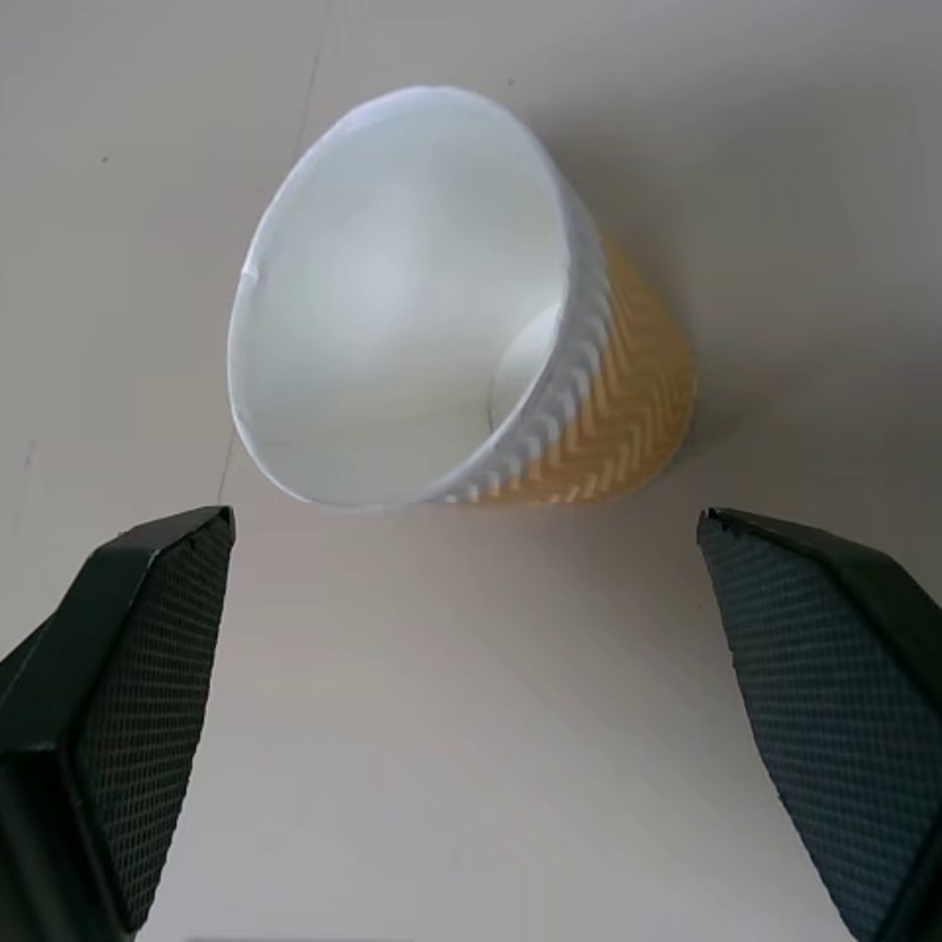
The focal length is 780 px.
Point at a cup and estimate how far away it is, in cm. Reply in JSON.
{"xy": [446, 342], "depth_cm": 19.0}
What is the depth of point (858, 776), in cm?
7.0
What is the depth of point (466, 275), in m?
0.180
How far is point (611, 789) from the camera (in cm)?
17.9
